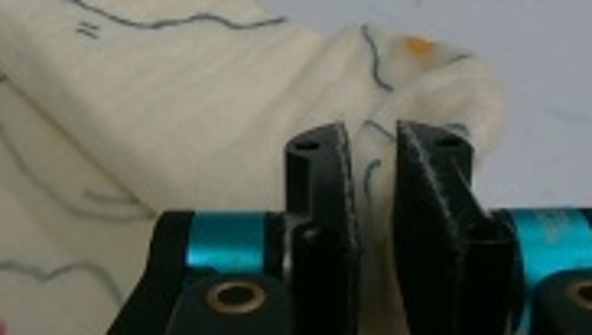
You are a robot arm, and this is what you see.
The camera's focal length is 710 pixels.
Operator: Estimate how far from the lens the cloth located at 99,63 is. Use a full sentence.
Robot: Measured from the camera, the cloth located at 99,63 is 17 cm away.
Operator: Is the point at 515,105 nearer the camera than the point at 245,226 is? (Y/N)
Robot: N
Operator: Has the point at 583,79 got more than 10 cm of space between it and the camera? (Y/N)
Robot: Y
Operator: Report the depth value at the point at 515,278. Use a full sentence.
Robot: The point at 515,278 sits 7 cm from the camera.
